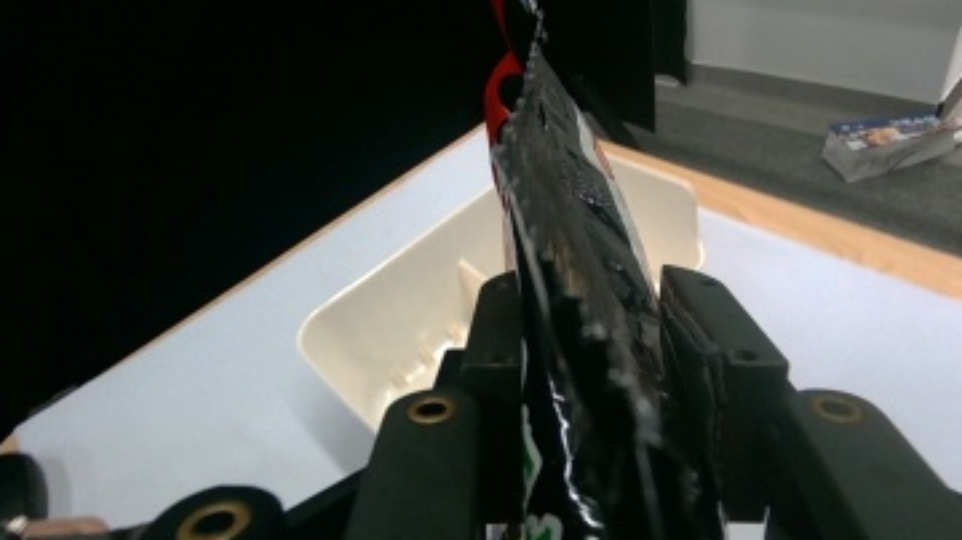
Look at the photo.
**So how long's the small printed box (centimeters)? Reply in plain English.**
Around 31 centimeters, longest side.

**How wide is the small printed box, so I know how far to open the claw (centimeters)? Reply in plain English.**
13 centimeters wide.

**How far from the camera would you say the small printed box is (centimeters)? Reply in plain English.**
Roughly 139 centimeters.

